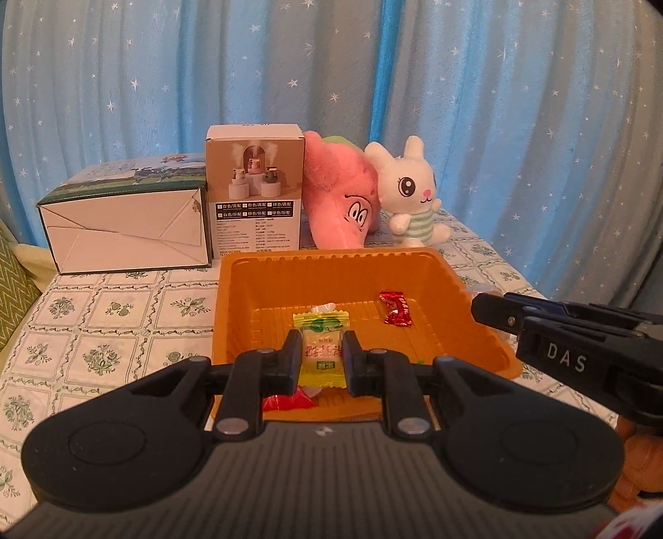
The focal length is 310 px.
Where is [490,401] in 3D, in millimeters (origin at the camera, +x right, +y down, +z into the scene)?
(42, 35, 64)

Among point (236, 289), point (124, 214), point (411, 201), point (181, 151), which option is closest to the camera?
point (236, 289)

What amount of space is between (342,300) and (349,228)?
11.2 cm

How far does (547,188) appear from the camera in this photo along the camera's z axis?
671 mm

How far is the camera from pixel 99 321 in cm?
31.5

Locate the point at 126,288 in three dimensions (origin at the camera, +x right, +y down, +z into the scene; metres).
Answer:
(-0.280, 0.037, 0.373)

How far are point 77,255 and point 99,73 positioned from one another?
0.53 meters

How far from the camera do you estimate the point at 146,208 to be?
0.36 meters

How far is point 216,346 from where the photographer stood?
9.38 inches

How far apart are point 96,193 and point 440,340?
493mm

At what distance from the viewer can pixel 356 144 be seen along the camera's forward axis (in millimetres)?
608

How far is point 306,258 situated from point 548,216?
755 mm

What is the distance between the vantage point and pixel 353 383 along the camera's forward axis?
0.315 ft

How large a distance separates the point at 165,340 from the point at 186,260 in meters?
0.14

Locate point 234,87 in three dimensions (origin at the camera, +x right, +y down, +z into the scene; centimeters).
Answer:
(-19.9, -39.1, 59.4)

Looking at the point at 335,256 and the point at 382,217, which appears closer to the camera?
the point at 335,256

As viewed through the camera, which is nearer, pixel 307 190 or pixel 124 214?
pixel 124 214

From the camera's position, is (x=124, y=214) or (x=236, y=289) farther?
(x=124, y=214)

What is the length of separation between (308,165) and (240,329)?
9.94 inches

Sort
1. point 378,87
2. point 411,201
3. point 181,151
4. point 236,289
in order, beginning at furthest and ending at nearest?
point 181,151
point 378,87
point 411,201
point 236,289

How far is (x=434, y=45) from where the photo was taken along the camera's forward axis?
495 millimetres

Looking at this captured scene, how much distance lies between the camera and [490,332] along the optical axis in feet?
0.91

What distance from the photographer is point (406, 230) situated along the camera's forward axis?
472 mm
